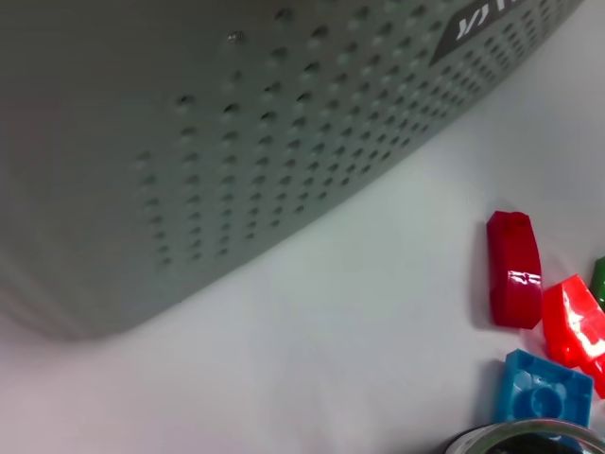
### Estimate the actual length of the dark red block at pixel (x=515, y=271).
48 millimetres

